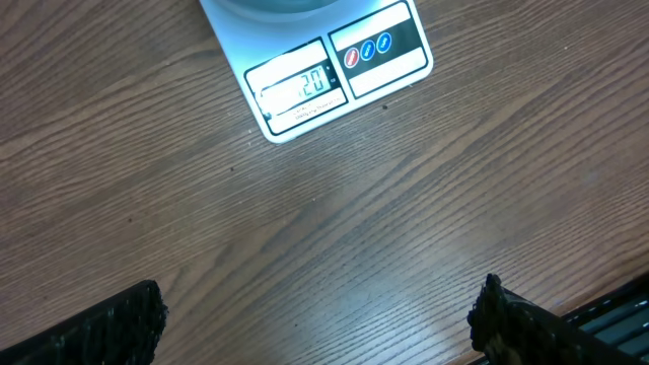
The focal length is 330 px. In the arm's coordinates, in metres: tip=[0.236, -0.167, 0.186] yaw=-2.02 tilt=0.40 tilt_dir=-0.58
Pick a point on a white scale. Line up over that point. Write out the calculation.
White scale: at (320, 60)
Spot straight below the gripper: (312, 208)
Gap right in the image ≈ 0.005 m
Gap up in the image ≈ 0.121 m
Image right, in the arm's axes = (cos(yaw), sin(yaw)) = (cos(-2.02), sin(-2.02)) = (-0.434, -0.901)
Image up, in the arm's axes = (-sin(yaw), cos(yaw)) = (0.901, -0.434)
Move = gap right × image right + gap up × image up = 0.005 × (-0.434, -0.901) + 0.121 × (0.901, -0.434) = (0.107, -0.057) m
Goal = tip + move = (0.236, -0.167) + (0.107, -0.057) = (0.343, -0.224) m
Distance to move = √(0.107² + (-0.057)²) = 0.121 m
Already lined up (within 0.02 m)? 0.121 ≥ 0.02, so no
